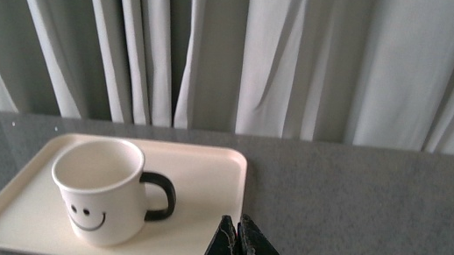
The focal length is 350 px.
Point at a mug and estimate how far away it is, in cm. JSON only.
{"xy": [95, 206], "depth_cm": 34.4}
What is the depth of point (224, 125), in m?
0.598
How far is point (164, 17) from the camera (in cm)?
48.2
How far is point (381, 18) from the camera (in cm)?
44.6
